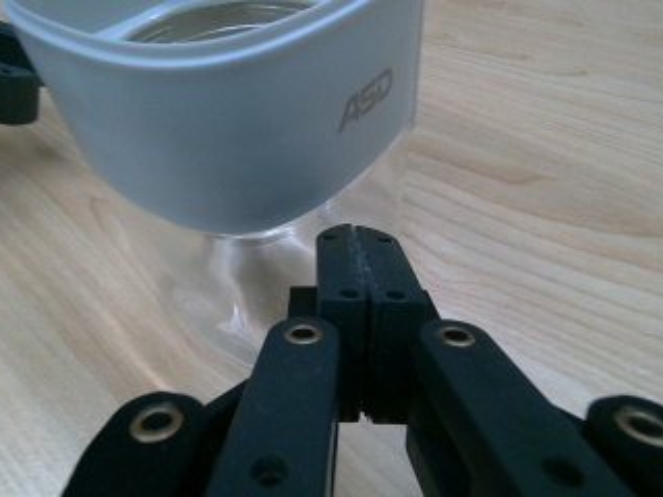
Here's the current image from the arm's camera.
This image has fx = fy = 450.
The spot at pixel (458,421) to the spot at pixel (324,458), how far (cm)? About 2.0 cm
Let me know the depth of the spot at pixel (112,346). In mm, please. About 151 mm
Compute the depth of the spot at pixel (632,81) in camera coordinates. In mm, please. About 244 mm
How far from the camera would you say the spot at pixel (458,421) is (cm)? About 5.9 cm
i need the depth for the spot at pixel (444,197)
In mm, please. About 191 mm
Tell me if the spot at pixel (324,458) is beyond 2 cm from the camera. Yes
